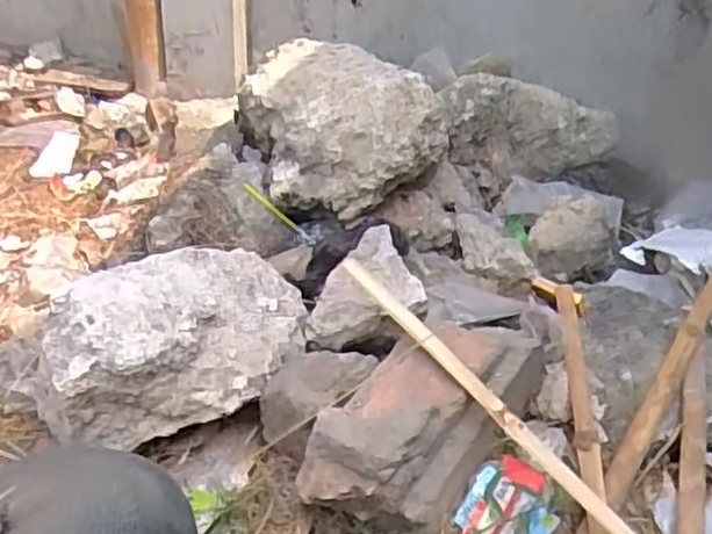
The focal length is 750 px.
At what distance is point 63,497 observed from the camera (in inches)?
14.23

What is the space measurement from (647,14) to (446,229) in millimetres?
550

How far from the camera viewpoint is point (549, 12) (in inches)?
55.76

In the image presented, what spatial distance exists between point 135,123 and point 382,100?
59.7 cm

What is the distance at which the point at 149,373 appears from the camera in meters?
0.856

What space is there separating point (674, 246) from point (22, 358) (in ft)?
3.352

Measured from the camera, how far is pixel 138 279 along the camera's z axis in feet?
3.117

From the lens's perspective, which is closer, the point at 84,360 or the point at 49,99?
the point at 84,360

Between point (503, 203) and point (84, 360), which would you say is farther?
point (503, 203)

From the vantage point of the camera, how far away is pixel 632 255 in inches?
50.25

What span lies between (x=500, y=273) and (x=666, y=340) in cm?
26.3

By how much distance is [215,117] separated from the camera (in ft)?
4.846

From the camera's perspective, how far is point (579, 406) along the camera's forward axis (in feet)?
3.245

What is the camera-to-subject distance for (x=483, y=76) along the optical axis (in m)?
1.447

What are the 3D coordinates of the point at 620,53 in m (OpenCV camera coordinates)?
(0.504, -0.406, 1.436)

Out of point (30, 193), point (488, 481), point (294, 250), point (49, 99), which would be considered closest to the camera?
point (488, 481)

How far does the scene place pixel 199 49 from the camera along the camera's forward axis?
1.536 m

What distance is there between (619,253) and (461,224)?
0.275 m

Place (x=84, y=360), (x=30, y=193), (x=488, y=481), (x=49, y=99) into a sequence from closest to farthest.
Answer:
1. (x=84, y=360)
2. (x=488, y=481)
3. (x=30, y=193)
4. (x=49, y=99)

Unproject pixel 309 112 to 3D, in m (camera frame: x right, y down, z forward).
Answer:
(-0.077, -0.256, 1.247)

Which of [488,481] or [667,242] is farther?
[667,242]

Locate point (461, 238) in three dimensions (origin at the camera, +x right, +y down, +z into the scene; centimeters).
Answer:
(17.7, -4.8, 126.2)

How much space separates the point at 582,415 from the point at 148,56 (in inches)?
45.64
